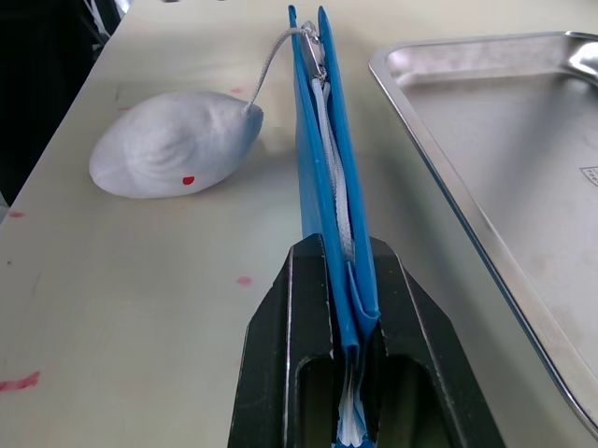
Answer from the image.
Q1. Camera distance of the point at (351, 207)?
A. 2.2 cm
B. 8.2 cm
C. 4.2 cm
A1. B

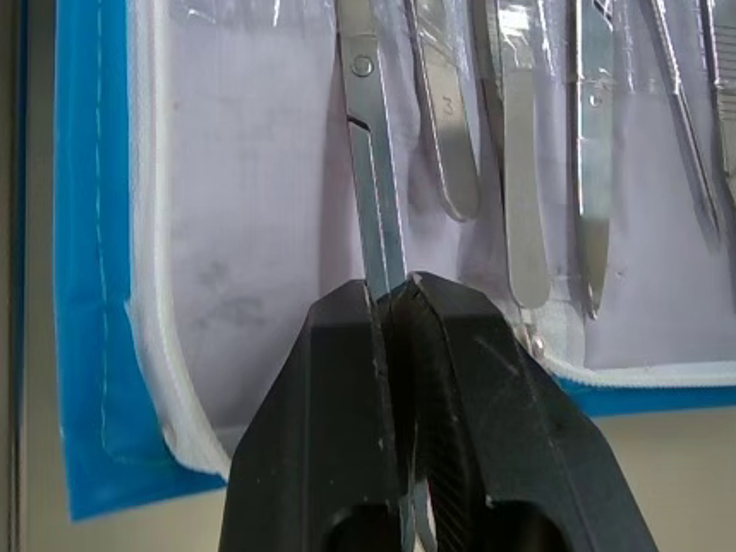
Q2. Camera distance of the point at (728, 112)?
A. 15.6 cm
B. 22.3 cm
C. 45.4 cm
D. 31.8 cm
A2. A

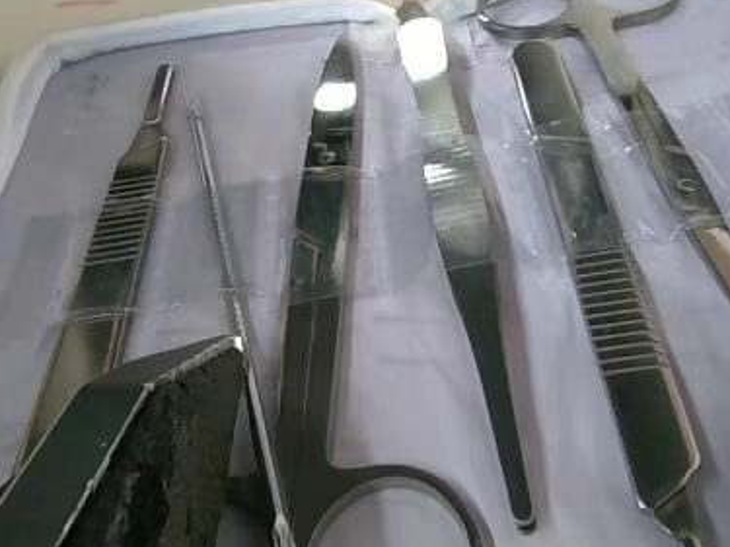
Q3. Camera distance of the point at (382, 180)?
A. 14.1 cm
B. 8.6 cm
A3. A

